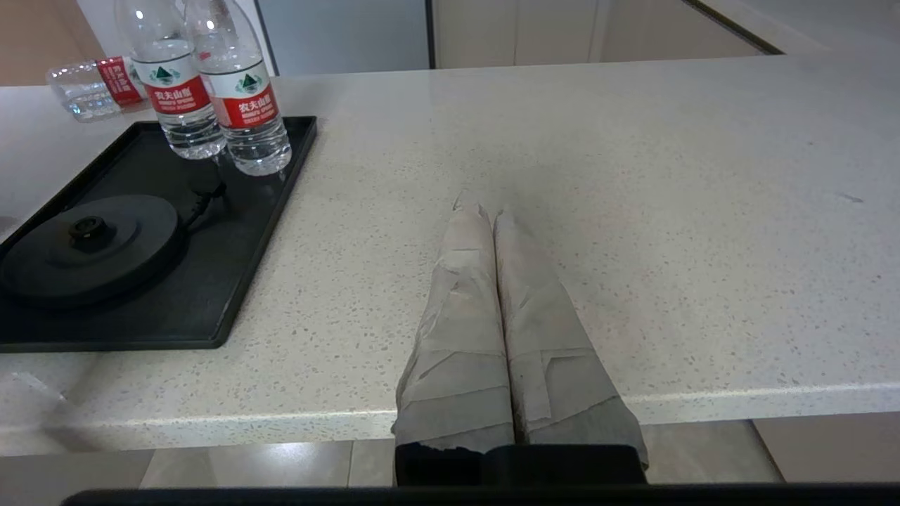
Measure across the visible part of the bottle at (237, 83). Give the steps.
True size ~ 6.0 cm
Edge pixels: (210, 93), (267, 74)
Size in pixels = sqrt((267 - 210)**2 + (93 - 74)**2) = 60 px
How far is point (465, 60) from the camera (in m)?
1.782
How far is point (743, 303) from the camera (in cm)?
33.4
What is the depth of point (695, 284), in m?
0.350
